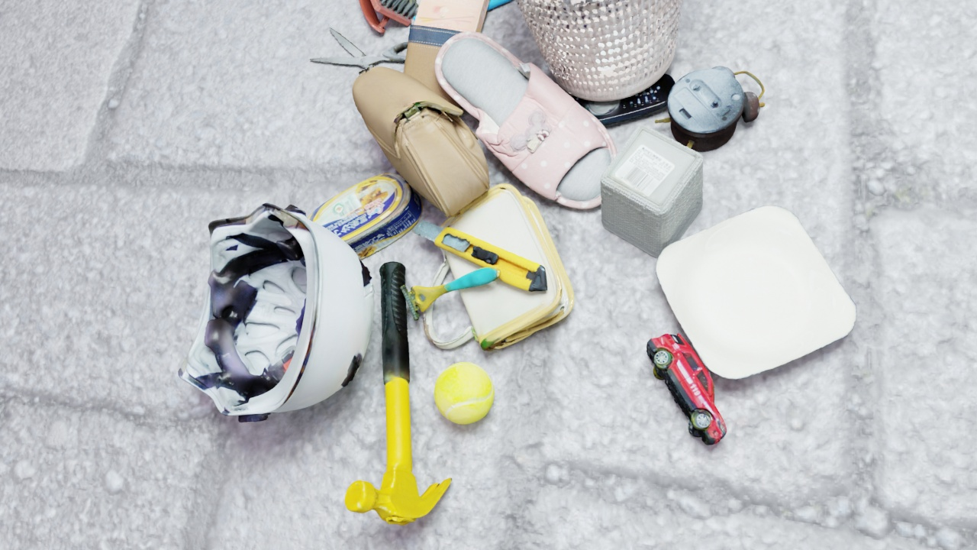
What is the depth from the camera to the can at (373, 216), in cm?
86.2
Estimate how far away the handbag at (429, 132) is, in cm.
80.2
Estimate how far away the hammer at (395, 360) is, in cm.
76.3
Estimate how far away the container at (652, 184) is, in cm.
75.2
